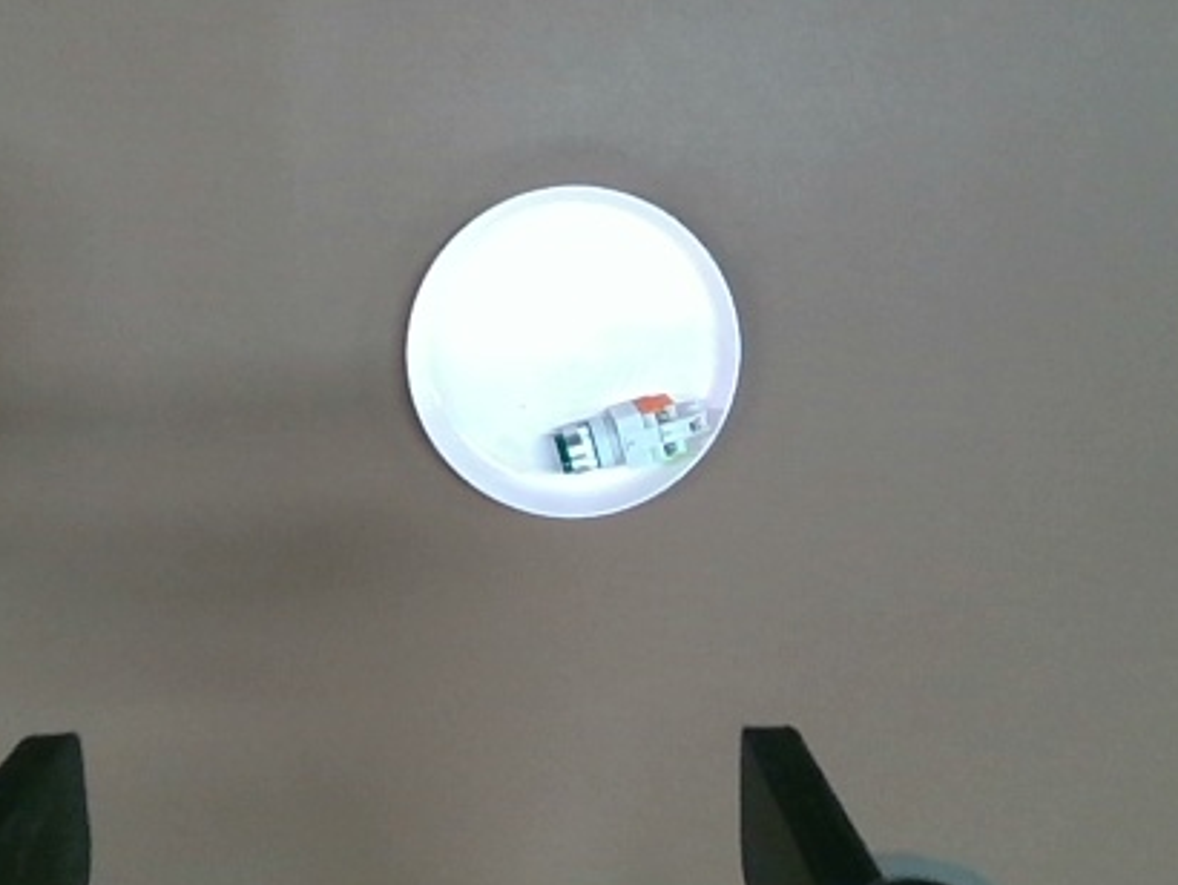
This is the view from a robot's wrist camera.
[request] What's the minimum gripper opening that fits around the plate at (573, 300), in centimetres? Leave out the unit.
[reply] 18.6
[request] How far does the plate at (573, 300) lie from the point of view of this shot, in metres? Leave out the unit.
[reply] 0.623
